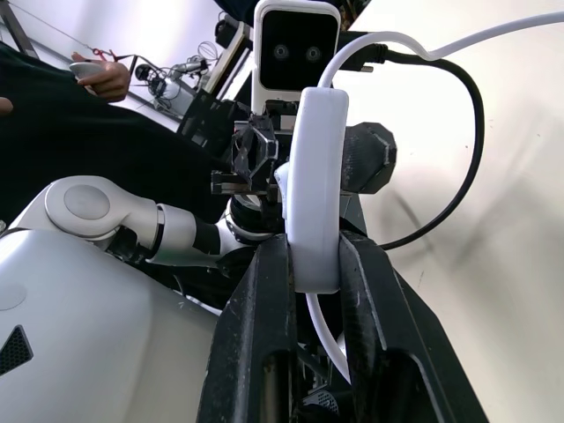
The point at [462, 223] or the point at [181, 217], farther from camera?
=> point at [181, 217]
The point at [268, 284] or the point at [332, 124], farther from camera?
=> point at [332, 124]
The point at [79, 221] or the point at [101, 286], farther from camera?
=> point at [79, 221]
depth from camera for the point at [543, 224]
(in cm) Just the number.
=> 21.6
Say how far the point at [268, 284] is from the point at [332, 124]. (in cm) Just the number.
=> 4.6
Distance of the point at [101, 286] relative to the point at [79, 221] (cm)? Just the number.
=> 8.1
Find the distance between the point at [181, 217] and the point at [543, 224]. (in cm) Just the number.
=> 30.1
